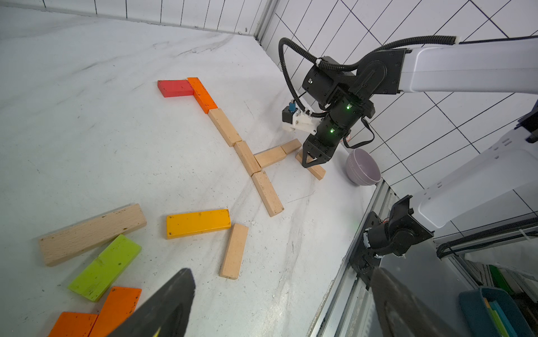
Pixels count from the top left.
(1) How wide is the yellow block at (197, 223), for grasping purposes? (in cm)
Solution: 3.0 centimeters
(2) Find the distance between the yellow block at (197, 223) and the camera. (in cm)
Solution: 28.3 centimeters
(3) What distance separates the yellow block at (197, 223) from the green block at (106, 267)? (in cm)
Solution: 10.6 centimeters
